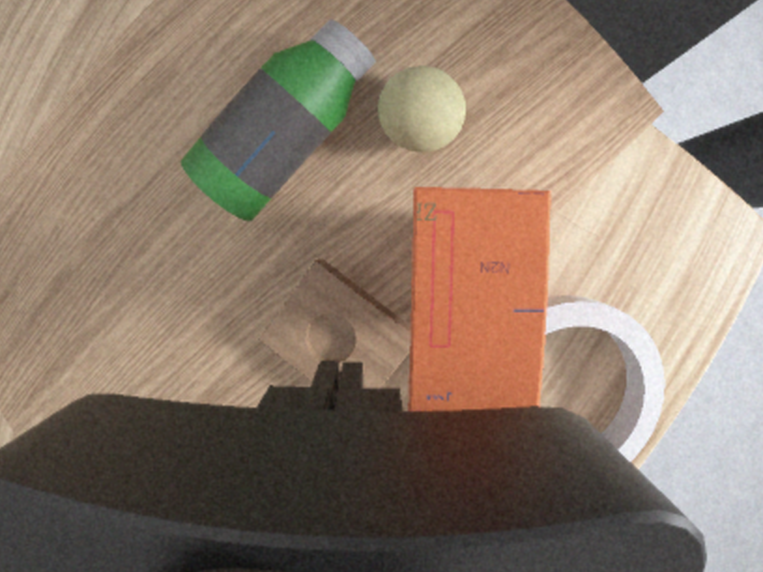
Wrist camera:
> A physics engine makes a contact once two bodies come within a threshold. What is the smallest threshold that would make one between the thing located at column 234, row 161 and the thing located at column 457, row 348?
approx. 2.2 inches
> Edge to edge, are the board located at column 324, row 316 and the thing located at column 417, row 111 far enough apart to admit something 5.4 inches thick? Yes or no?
no
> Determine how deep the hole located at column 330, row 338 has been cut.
approx. 0.3 inches
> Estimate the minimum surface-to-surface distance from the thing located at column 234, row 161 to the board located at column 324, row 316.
approx. 1.4 inches
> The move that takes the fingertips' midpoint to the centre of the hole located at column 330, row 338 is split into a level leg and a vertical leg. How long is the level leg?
approx. 0.6 inches
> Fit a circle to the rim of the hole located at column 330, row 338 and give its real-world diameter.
approx. 1.0 inches
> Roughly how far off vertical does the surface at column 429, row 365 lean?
approx. 90°
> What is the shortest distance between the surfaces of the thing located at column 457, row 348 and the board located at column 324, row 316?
approx. 0.3 inches
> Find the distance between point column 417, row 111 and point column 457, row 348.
approx. 4.8 inches
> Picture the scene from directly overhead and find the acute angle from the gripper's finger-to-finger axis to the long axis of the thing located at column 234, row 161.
approx. 47°
